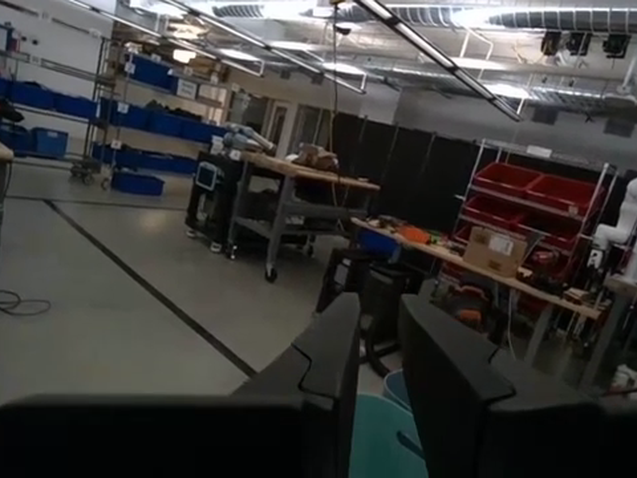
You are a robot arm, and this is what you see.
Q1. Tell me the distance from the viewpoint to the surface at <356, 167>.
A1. Approximately 4965 mm.

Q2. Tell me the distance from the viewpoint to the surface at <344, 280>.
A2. Approximately 3275 mm.

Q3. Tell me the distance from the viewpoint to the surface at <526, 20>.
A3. Approximately 3465 mm.

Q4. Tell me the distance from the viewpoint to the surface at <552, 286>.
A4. Approximately 2568 mm.

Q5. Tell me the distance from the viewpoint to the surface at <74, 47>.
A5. Approximately 5042 mm.

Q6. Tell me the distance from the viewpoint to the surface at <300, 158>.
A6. Approximately 4116 mm.

